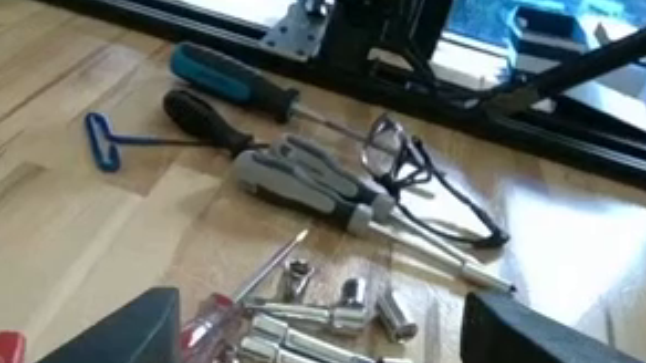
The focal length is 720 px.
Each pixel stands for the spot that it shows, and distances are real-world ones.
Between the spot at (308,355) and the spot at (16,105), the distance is 319 mm.
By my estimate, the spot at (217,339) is 380 mm from the camera.
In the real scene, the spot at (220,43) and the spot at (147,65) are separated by 93 mm, point to point.
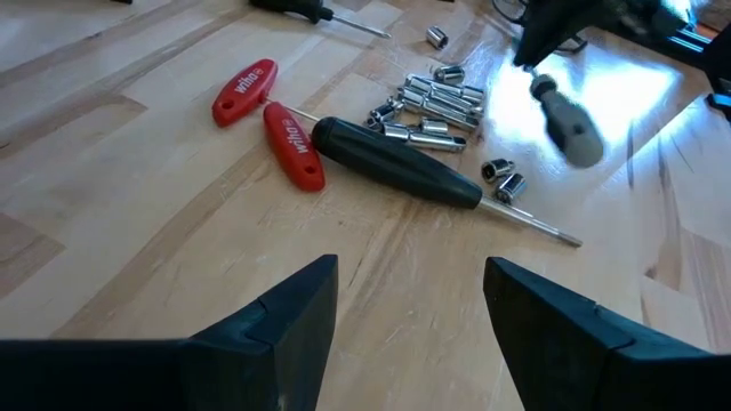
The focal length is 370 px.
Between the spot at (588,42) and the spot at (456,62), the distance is 261 mm.
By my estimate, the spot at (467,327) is 205 mm from the camera.
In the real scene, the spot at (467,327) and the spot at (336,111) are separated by 187 mm, point to point.
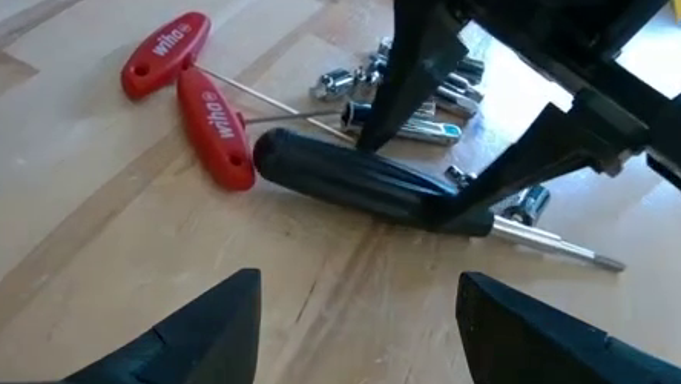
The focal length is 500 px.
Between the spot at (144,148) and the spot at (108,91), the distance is 44 mm.
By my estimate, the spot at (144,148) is 233 mm from the camera.
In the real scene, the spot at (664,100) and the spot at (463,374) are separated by 124 mm, point to point.
